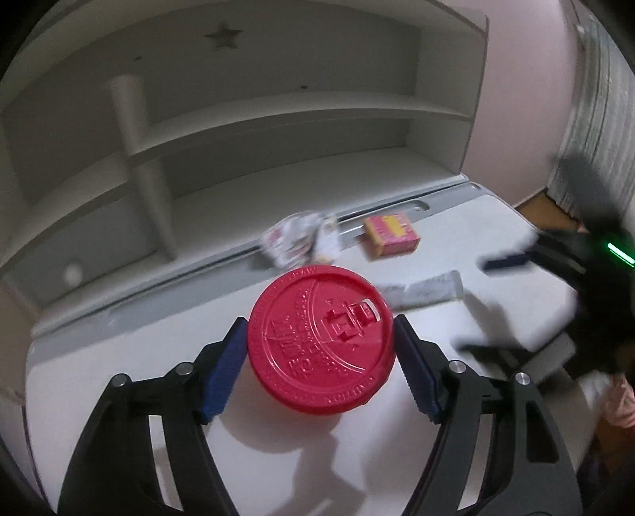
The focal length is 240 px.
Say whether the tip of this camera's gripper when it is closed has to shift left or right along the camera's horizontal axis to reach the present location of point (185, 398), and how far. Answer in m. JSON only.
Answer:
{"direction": "left", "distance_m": 0.040}

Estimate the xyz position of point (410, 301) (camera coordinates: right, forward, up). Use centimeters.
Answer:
(8.5, 20.9, -4.0)

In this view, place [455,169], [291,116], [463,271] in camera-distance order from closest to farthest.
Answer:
[291,116] < [463,271] < [455,169]

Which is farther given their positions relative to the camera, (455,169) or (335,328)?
(455,169)

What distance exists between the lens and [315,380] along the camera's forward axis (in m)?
0.097

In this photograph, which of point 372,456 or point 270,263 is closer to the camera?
point 372,456

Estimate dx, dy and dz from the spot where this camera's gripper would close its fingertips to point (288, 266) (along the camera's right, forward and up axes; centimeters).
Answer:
(-2.7, 10.5, 2.6)

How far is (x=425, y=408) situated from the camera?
6.5 centimetres

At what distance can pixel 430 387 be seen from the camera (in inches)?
2.64

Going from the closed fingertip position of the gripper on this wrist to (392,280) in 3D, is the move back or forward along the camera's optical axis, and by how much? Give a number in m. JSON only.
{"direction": "forward", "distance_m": 0.097}

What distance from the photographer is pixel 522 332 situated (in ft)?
0.587

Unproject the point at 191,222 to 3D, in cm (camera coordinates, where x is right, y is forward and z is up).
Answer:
(-16.1, 28.4, 4.4)

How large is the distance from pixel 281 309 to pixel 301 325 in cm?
1.3

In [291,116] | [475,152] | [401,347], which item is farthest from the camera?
[475,152]

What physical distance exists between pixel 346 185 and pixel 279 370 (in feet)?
0.985

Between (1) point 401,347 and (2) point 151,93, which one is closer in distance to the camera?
(1) point 401,347

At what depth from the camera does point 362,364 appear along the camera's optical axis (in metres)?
0.103

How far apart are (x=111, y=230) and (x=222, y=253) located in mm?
133

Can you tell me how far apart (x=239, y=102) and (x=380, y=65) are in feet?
0.880

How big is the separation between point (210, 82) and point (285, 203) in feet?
0.680

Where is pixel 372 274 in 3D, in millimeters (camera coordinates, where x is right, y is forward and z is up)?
(53, 232, -16)

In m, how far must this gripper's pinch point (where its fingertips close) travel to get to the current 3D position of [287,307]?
0.022

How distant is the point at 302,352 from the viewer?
0.339 ft

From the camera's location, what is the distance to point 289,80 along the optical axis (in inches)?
11.79

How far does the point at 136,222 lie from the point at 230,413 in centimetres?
20.8

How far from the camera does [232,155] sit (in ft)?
1.117

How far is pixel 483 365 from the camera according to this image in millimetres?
160
